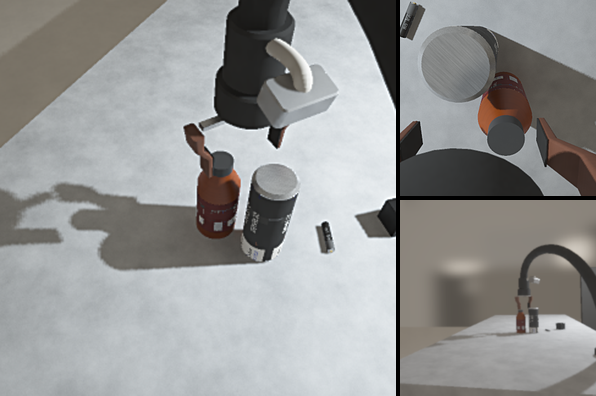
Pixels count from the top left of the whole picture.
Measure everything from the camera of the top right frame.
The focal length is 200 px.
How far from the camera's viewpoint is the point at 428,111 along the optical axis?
0.947ft

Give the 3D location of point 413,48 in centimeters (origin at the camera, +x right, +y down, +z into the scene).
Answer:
(-11.1, -6.6, 25.7)

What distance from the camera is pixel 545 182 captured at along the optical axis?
1.083 feet

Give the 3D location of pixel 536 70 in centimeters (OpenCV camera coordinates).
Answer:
(5.2, -3.8, 26.6)

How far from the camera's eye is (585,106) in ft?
0.929

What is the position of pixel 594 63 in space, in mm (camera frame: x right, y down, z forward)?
(131, -47, 261)

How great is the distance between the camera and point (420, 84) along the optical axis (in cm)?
27.5

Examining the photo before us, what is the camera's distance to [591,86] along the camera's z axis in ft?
0.893

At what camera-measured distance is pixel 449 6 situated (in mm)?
238

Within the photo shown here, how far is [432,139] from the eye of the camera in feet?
1.000

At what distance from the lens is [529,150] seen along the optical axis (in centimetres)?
30.9

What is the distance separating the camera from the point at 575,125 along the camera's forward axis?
0.294 meters
